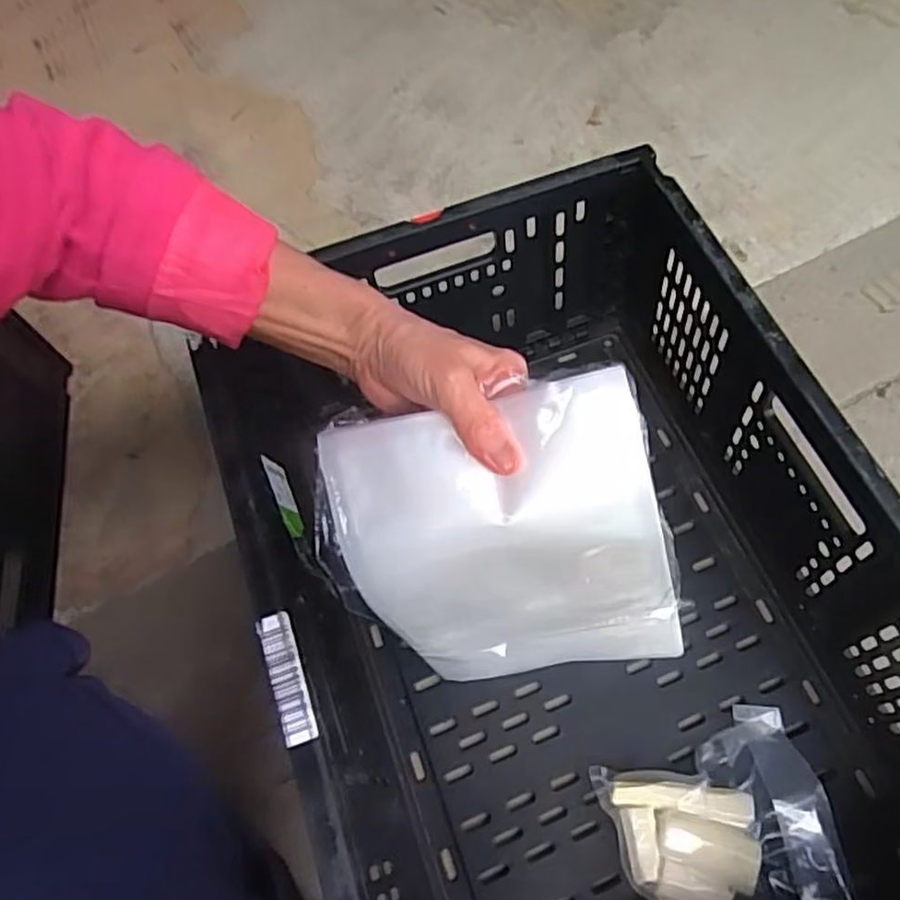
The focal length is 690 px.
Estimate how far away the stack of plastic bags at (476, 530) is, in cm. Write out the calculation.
Opposite edges: (346, 574), (659, 506)
Real size: about 19.1 cm
Apparent size = sqrt((659 - 346)^2 + (574 - 506)^2) = 320 px
Depth = focal length * real size / apparent size = 690 * 19.1 / 320 = 41.2 cm
